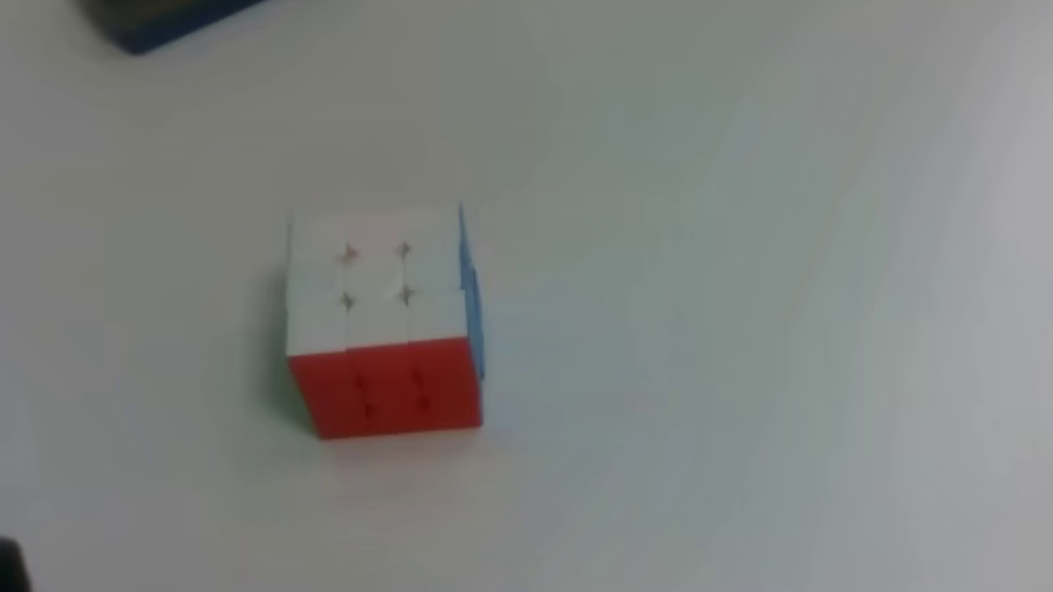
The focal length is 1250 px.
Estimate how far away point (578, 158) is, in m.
0.472
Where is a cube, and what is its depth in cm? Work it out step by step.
Location: (384, 294)
Endpoints: (376, 216), (391, 434)
Size in pixels = sqrt((391 - 376)**2 + (434 - 216)**2) = 219 px
Physical size ~ 7.0 cm
Depth = focal length * physical size / size in pixels = 1250 * 7.0 / 219 = 40.0 cm
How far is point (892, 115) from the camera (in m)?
0.481
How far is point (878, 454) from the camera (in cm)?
39.8
